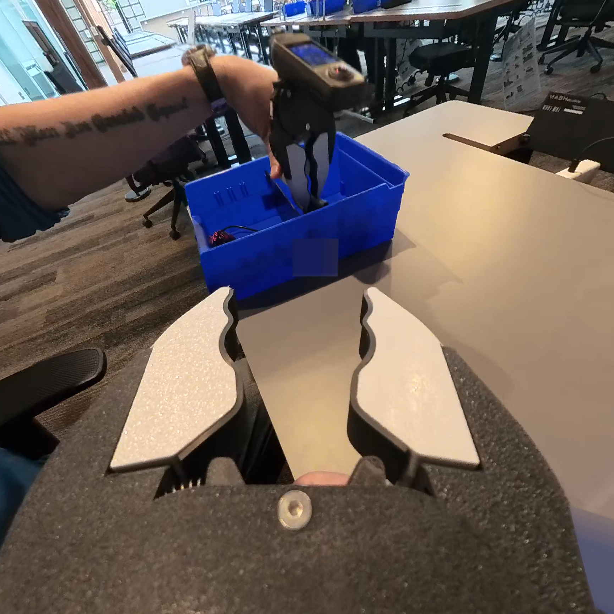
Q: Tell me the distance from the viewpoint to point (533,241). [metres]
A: Its depth is about 0.394 metres.
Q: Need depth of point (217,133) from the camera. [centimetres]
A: 245.2 centimetres from the camera.
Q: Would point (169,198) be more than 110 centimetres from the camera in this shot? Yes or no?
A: yes
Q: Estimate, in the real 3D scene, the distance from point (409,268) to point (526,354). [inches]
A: The distance is about 6.6 inches.
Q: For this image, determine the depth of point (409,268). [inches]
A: The camera is 15.8 inches from point (409,268).
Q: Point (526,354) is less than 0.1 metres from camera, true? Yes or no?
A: no
